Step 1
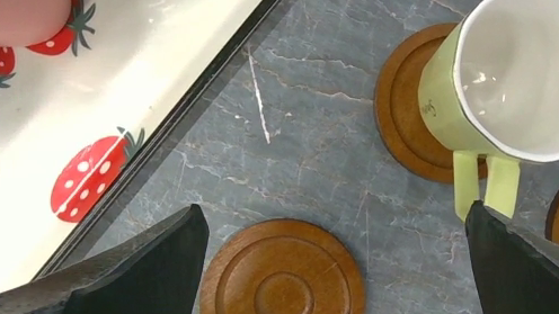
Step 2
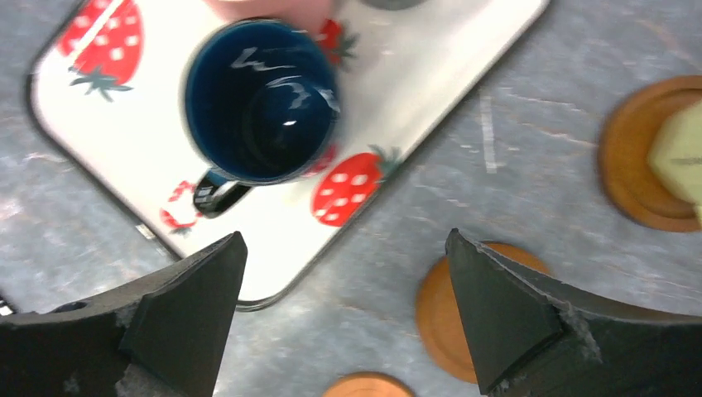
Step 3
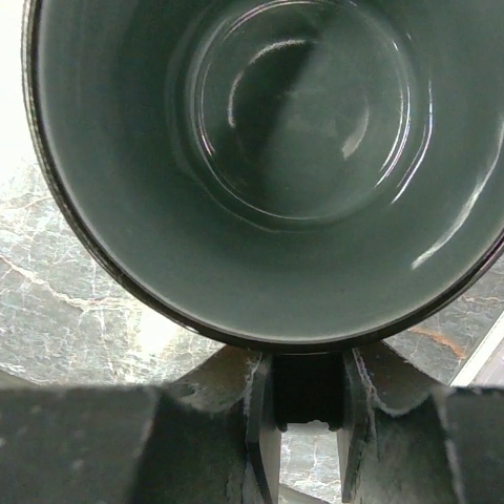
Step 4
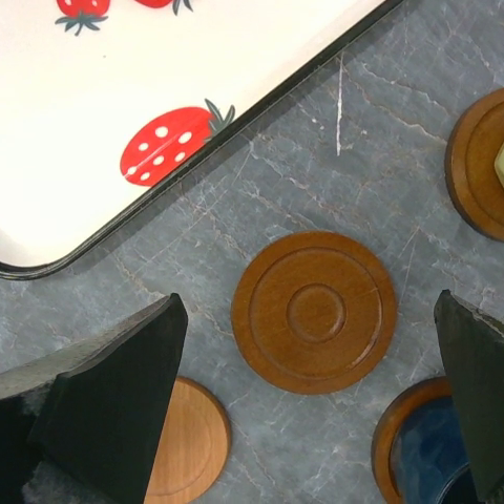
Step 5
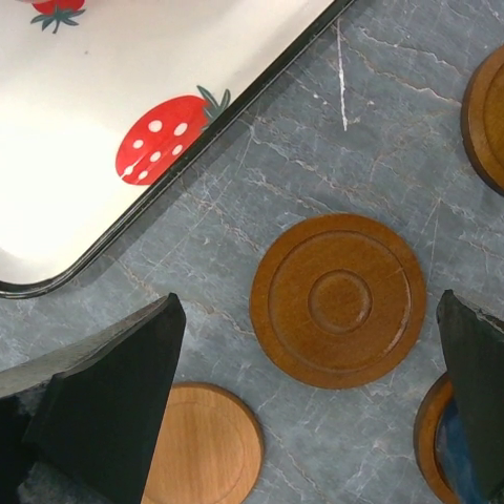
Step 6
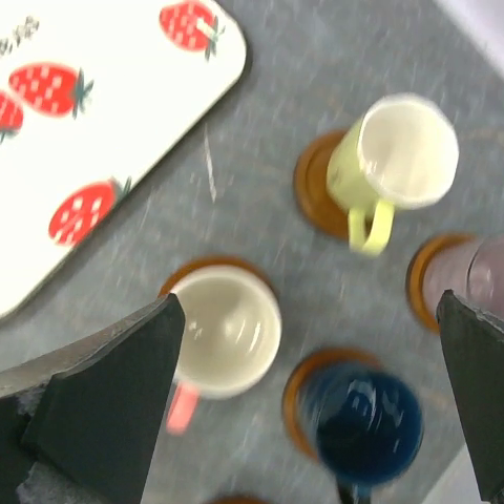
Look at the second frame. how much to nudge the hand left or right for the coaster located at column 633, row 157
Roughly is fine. 203 millimeters to the right, roughly.
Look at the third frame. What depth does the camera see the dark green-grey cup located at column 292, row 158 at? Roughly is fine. 151 millimeters or so.
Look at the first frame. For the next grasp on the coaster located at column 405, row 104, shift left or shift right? Right, judging by the image.
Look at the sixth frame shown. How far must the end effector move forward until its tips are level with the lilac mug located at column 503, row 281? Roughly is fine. Roughly 174 millimeters ahead of the tips.
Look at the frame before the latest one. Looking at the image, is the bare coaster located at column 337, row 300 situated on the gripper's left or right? Pretty sure it's right.
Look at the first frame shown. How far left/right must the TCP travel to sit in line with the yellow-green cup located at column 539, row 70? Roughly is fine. Just about 117 millimeters to the right.
